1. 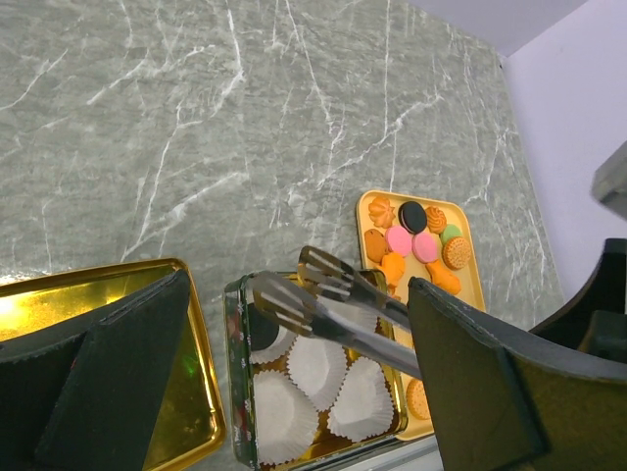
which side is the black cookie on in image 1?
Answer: right
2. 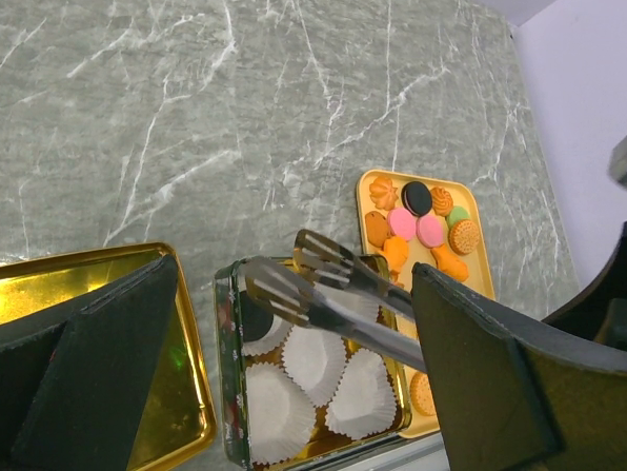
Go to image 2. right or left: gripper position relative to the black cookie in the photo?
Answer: left
